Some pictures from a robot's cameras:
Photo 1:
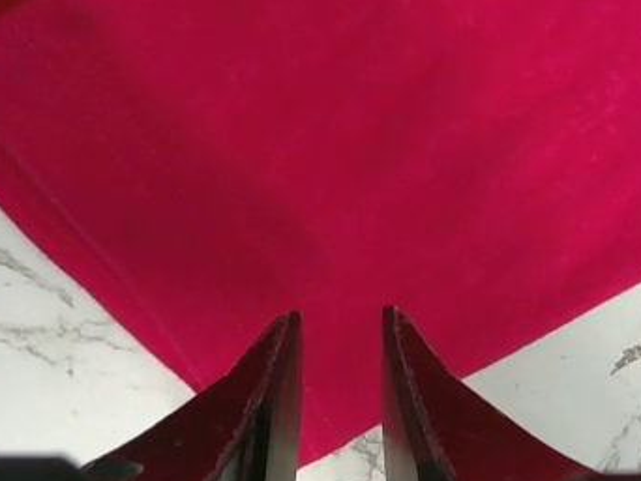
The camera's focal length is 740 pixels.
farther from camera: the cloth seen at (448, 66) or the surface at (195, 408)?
The cloth seen at (448, 66)
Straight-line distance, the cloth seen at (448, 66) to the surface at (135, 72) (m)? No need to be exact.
Approximately 0.06 m
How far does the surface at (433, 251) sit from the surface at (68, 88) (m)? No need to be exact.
Approximately 0.09 m
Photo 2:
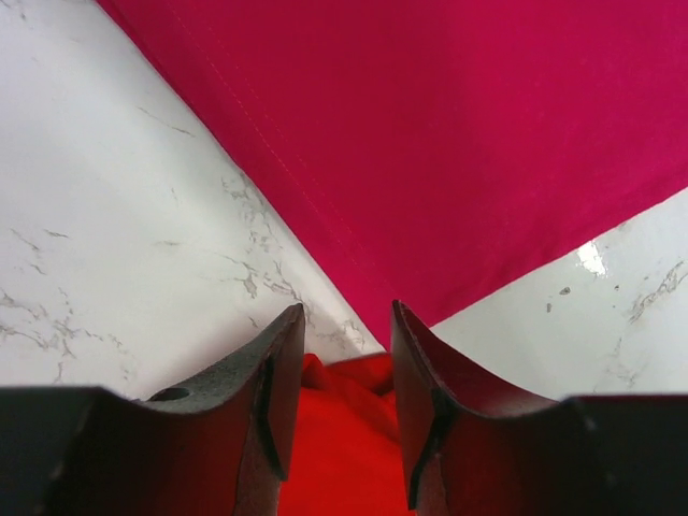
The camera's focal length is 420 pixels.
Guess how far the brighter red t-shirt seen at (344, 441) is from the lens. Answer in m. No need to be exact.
Approximately 0.19 m
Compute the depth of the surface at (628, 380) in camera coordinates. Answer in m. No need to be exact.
Approximately 0.25 m
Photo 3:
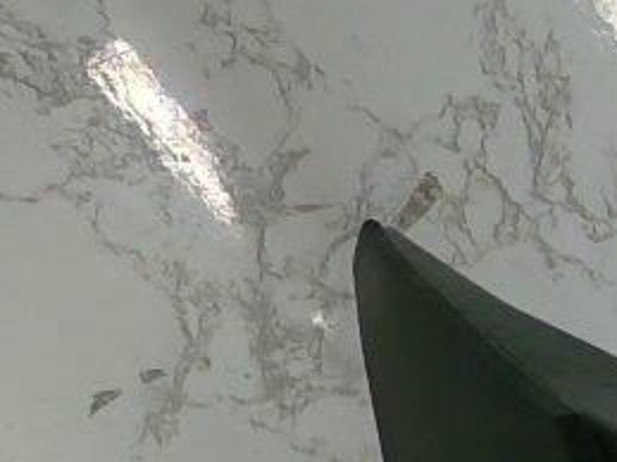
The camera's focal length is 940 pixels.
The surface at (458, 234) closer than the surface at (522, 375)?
No
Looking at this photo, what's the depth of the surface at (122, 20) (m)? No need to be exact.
Approximately 0.28 m
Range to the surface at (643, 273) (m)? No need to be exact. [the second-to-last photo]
Approximately 0.21 m
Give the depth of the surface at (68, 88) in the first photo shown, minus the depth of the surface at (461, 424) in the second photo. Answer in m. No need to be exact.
0.09 m
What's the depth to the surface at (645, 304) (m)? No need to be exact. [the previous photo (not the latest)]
Approximately 0.22 m
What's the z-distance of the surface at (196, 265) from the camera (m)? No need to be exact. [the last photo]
Approximately 0.31 m
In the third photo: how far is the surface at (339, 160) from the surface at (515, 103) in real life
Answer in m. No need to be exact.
Approximately 0.06 m
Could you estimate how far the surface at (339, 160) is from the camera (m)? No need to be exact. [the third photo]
Approximately 0.30 m
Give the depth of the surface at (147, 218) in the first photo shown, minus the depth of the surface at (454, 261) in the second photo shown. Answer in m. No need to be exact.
-0.04 m
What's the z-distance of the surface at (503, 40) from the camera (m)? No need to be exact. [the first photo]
Approximately 0.15 m
